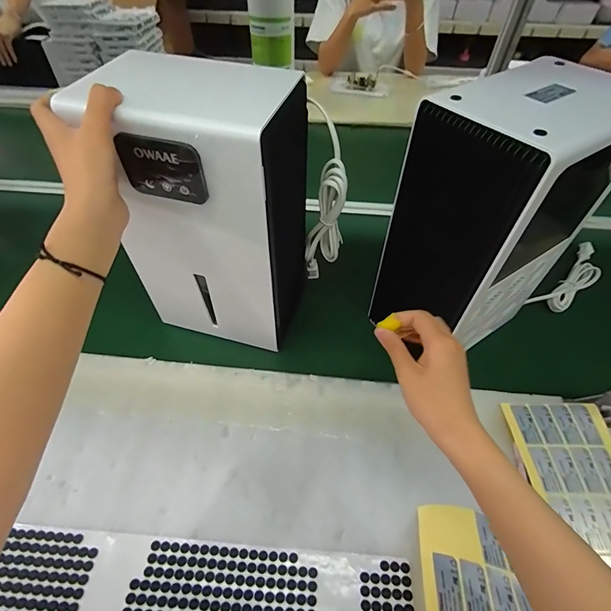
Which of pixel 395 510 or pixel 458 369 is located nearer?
pixel 458 369

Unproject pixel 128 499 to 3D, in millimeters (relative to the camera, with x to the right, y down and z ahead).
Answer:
(-211, 231, 406)

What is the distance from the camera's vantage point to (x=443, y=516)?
15.20 inches

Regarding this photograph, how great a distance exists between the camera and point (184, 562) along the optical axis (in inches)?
14.54

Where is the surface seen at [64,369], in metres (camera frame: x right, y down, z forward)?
(-0.196, 0.052, 0.278)

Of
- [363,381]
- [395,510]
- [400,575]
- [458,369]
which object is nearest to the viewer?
[458,369]

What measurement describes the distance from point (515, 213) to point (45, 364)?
0.407 m

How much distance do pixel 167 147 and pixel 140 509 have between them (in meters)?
0.394

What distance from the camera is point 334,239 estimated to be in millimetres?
481

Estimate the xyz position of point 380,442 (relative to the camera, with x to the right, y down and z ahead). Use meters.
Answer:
(0.099, 0.180, 0.454)

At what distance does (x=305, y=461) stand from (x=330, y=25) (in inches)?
57.29

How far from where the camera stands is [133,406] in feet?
1.567

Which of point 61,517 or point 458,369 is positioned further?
point 61,517

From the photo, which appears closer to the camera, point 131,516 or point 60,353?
point 60,353

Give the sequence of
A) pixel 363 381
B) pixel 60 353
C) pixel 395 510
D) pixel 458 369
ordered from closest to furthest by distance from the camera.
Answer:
pixel 60 353
pixel 458 369
pixel 395 510
pixel 363 381

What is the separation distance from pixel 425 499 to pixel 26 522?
1.511 ft

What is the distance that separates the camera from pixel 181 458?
1.428 ft

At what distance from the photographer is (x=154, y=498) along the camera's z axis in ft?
1.331

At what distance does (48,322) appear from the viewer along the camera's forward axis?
271 millimetres

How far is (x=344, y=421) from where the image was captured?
0.467m

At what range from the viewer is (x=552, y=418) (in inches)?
18.12

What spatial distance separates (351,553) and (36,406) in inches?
13.49

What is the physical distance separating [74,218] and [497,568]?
0.511 metres
